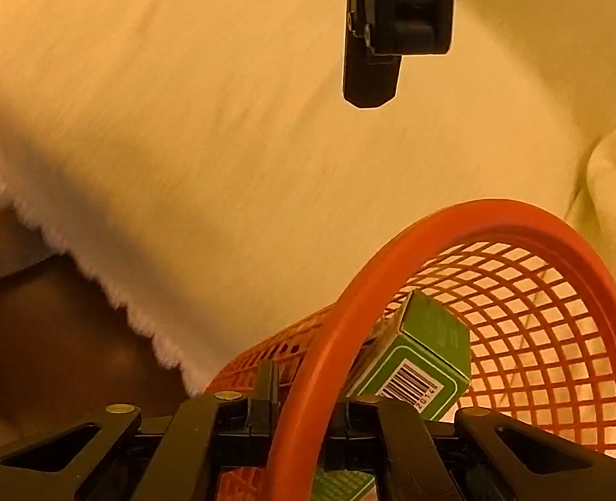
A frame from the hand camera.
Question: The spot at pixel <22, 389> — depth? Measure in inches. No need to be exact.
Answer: 26in, roughly.

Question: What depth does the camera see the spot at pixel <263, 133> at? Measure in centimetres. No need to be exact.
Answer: Close to 43cm.

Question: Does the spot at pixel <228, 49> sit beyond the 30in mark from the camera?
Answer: No

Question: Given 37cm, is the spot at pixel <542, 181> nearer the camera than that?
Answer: No

